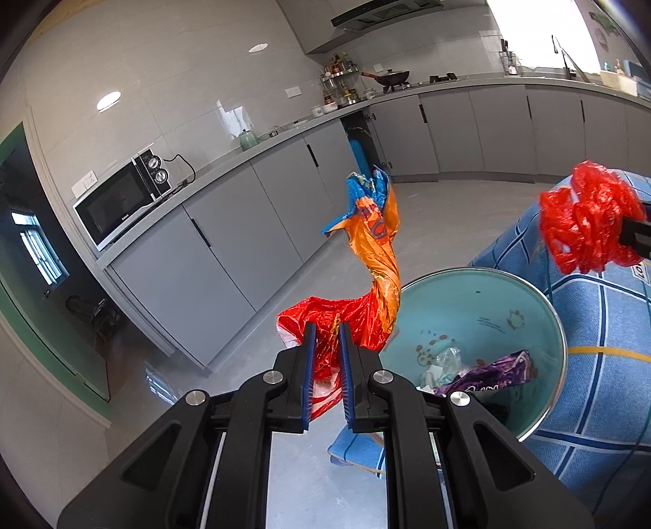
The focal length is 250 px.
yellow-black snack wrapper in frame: 0
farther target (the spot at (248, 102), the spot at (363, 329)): The spot at (248, 102)
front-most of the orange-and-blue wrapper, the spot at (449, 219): The orange-and-blue wrapper
